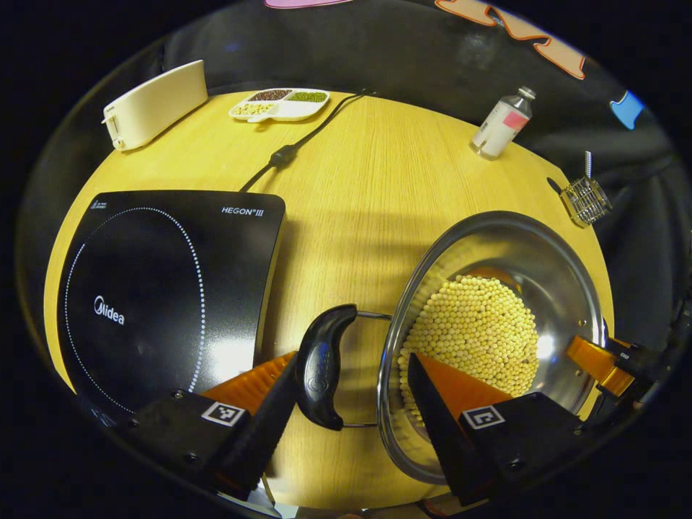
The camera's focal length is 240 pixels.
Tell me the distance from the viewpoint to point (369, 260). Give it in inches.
approx. 8.3 inches
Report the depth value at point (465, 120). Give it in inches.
approx. 14.3 inches
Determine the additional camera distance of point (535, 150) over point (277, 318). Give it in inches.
approx. 8.0 inches
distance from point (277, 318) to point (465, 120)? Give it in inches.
approx. 21.2 inches
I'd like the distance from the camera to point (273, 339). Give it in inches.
approx. 6.5 inches
